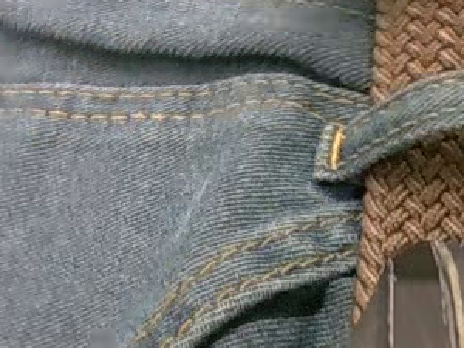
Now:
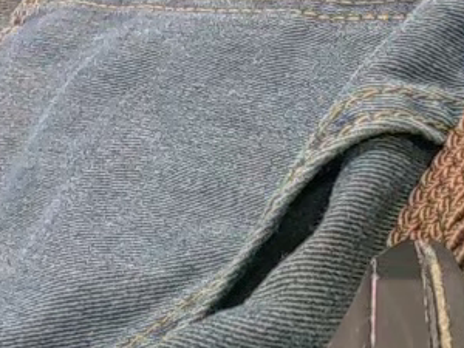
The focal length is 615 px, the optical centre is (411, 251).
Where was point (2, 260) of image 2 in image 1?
out of view
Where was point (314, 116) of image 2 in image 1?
[83, 252]
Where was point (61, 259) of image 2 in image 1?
out of view
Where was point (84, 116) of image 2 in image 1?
out of view
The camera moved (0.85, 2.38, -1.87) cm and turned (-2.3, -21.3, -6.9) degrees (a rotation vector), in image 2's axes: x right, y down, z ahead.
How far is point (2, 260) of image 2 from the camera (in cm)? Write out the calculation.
Match in image 1: out of view, so can't triangulate
Estimated depth ≈ 16.0 cm
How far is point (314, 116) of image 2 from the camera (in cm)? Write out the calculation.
Match in image 1: (83, 252)
Lens distortion: small
With the camera's turn undone = (83, 252) rotated by (2.3, 21.3, 6.9) degrees = (341, 206)
Parallax in y = 206 - 116 = 90 px
Pixels from centre = 206 - 251 = -45 px
Depth = (focal length × move down - pixels from centre × move ahead) / parallax = (615 × 2.38 - (-45) × (-1.87)) / 90 = (1463.7 - 84.15) / 90 = 1379.55 / 90 = 15.3 cm
